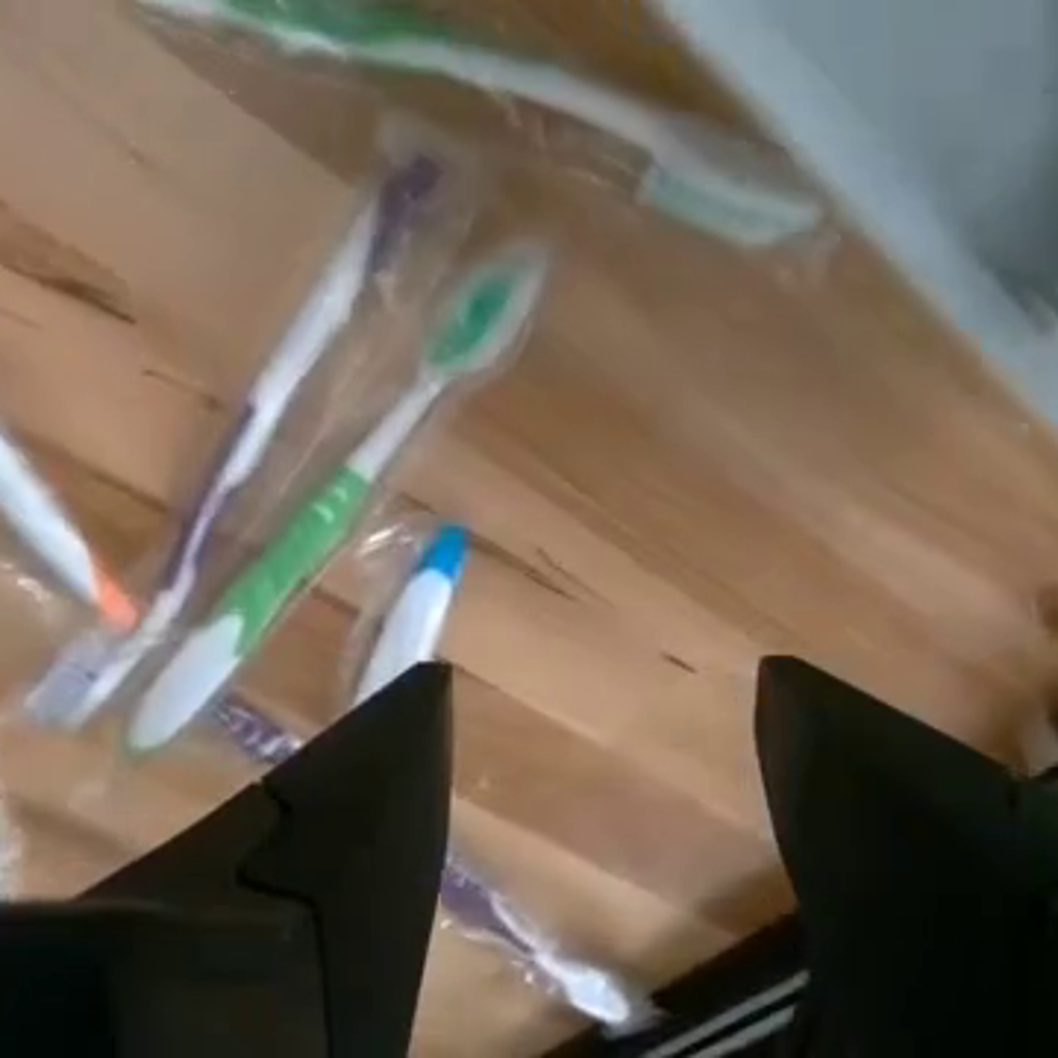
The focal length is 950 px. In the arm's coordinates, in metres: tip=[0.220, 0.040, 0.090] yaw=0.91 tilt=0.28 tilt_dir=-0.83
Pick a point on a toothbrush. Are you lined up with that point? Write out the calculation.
Toothbrush: at (495, 304)
Where the gripper would land: (608, 319)
Gap right in the picture ≈ -0.022 m
Gap up in the picture ≈ 0.003 m
Picture right, in the arm's axes = (cos(yaw), sin(yaw)) = (cos(0.91), sin(0.91)) = (0.614, 0.790)
Picture up, in the arm's axes = (-sin(yaw), cos(yaw)) = (-0.790, 0.614)
Move = gap right × picture right + gap up × picture up = -0.022 × (0.614, 0.790) + 0.003 × (-0.790, 0.614) = (-0.016, -0.016) m
Goal = tip + move = (0.220, 0.040) + (-0.016, -0.016) = (0.204, 0.024) m
Distance to move = √((-0.016)² + (-0.016)²) = 0.023 m
Lined up (within 0.02 m)? 0.023 ≥ 0.02, so no
